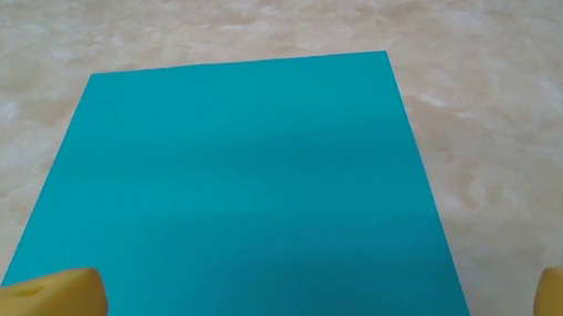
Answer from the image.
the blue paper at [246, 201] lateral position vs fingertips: 36 mm to the left
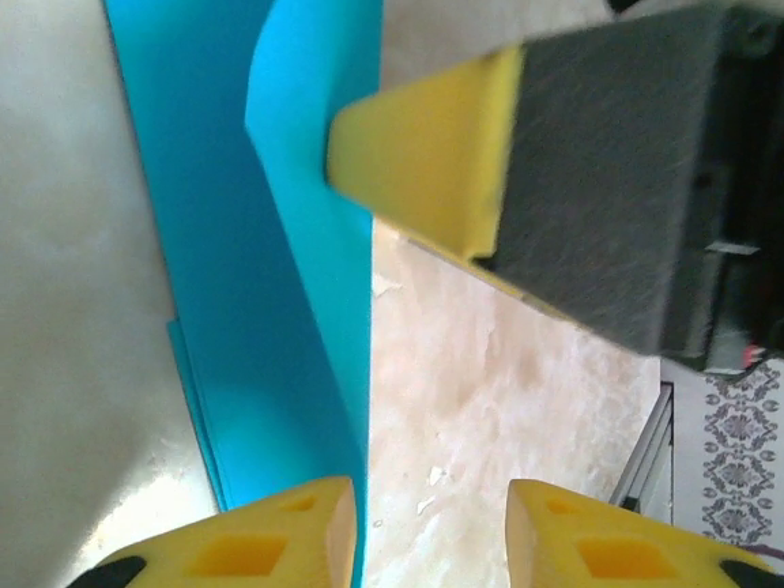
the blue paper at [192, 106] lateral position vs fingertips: 42 mm to the left
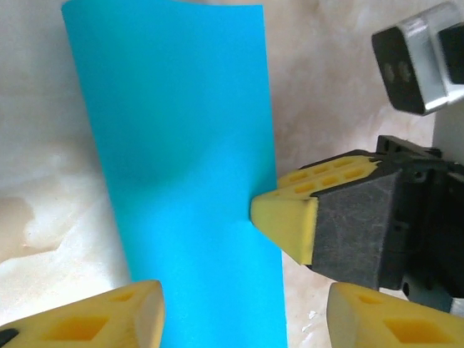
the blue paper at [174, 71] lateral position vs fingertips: 30 mm to the left
